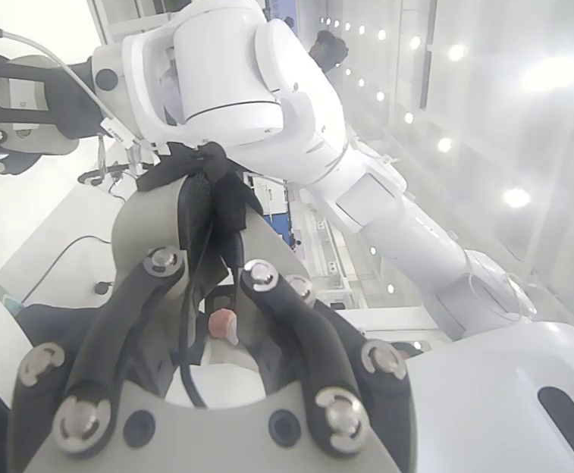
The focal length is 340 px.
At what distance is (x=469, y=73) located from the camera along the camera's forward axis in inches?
188.48

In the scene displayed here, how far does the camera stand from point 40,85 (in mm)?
196

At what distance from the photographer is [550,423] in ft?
1.274

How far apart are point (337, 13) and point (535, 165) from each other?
3843 mm

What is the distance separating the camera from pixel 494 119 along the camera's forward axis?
4.711 meters

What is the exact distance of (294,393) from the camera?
2.94 inches

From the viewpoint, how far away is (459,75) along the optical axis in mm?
4912

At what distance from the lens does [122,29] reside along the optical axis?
5.828 ft

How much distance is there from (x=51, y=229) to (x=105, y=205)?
17.15 inches

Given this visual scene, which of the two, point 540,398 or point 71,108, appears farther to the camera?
point 540,398

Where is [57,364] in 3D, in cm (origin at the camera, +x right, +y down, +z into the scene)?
(-5.0, 2.7, 6.9)

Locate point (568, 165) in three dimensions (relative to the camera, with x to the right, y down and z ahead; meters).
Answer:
(2.894, -0.824, 4.213)

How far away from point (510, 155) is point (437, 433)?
514.8 centimetres

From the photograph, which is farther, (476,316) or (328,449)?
(476,316)

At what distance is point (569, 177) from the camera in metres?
4.255

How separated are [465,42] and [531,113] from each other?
1.272 meters

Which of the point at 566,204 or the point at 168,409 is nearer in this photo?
the point at 168,409

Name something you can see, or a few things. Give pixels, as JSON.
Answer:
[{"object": "thin black plastic zip tie", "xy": [187, 336]}]
